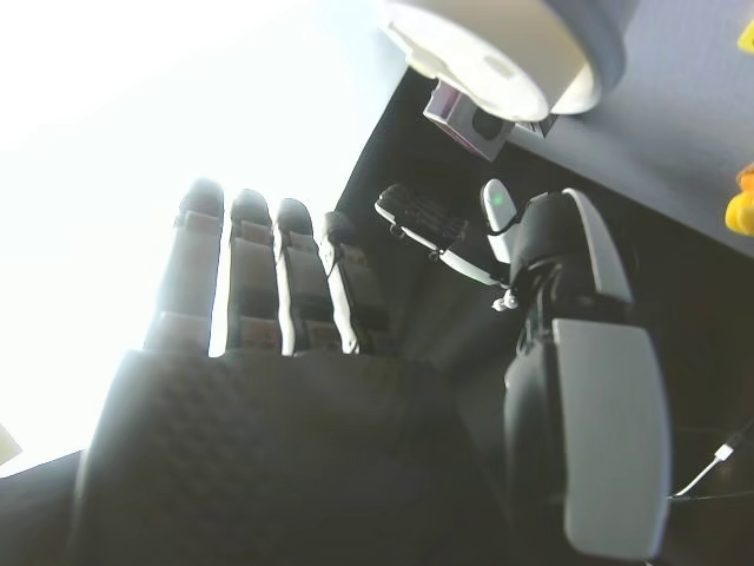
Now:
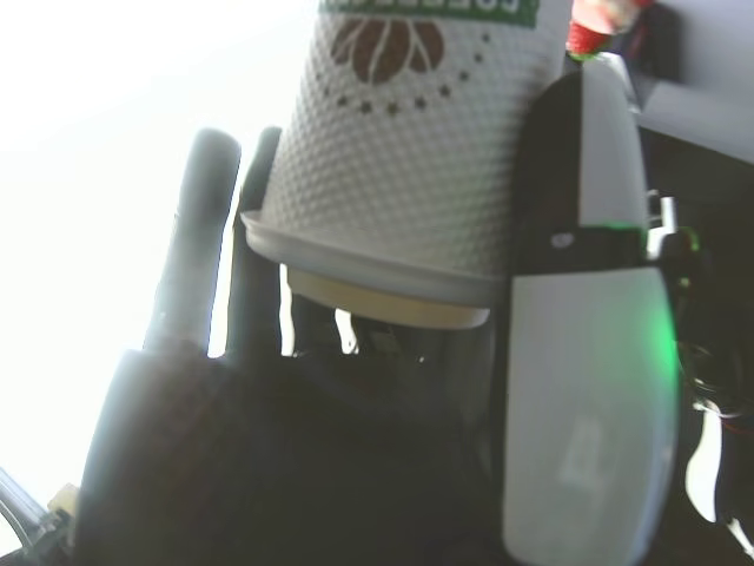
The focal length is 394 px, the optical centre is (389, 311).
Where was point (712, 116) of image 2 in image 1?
[597, 148]
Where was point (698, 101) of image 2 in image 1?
[586, 133]
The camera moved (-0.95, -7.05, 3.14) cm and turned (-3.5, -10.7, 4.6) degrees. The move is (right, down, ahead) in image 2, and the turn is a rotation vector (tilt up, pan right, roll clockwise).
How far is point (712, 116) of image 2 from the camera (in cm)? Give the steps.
Same point in image 1: (597, 148)
Lens distortion: too large to triangulate
Depth by eye ≈ 51.6 cm
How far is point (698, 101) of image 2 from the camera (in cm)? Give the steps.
Same point in image 1: (586, 133)
Lens distortion: too large to triangulate
Depth by eye ≈ 49.4 cm
